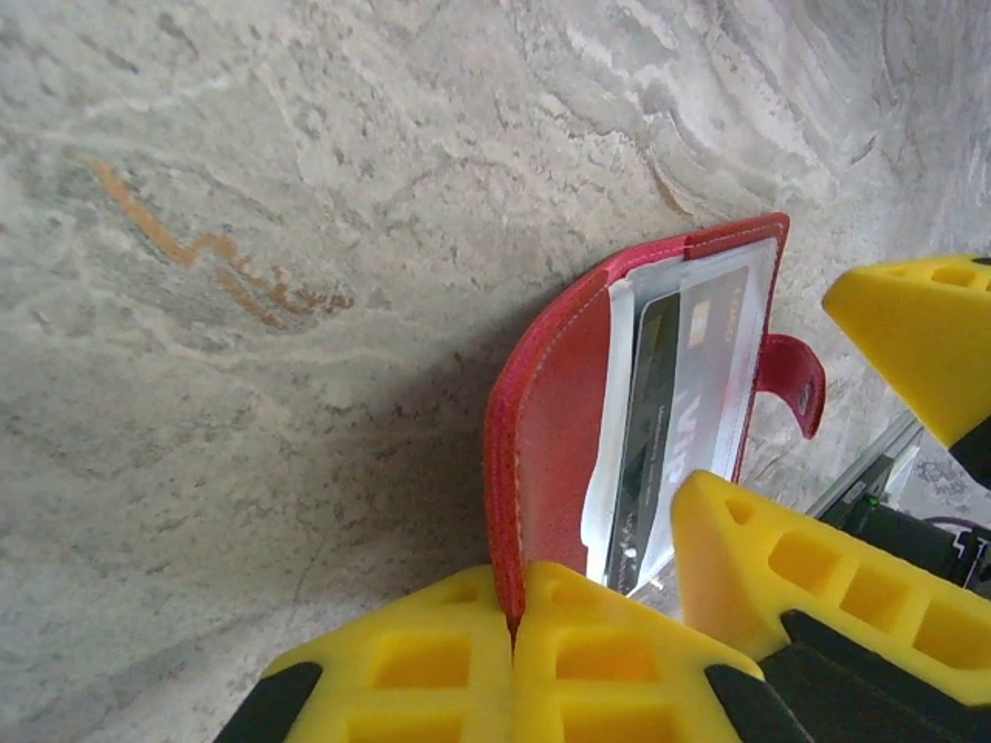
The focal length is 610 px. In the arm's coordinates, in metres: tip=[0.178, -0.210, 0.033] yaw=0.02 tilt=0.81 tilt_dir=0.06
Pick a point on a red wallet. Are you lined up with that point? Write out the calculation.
Red wallet: at (550, 418)
Going straight down, the gripper lands at: (409, 529)
Error right in the image ≈ 0.019 m
Error up in the image ≈ 0.021 m
Image right, in the arm's axes = (cos(yaw), sin(yaw)) = (cos(0.02), sin(0.02)) = (1.000, 0.020)
Image up, in the arm's axes = (-sin(yaw), cos(yaw)) = (-0.020, 1.000)
Move = error right · image right + error up · image up = 0.019 · (1.000, 0.020) + 0.021 · (-0.020, 1.000) = (0.019, 0.021) m
New position = tip + move = (0.178, -0.210) + (0.019, 0.021) = (0.197, -0.189) m
Length of the move = √(0.019² + 0.021²) = 0.028 m
Lined up (within 0.02 m)? 0.028 ≥ 0.02, so no
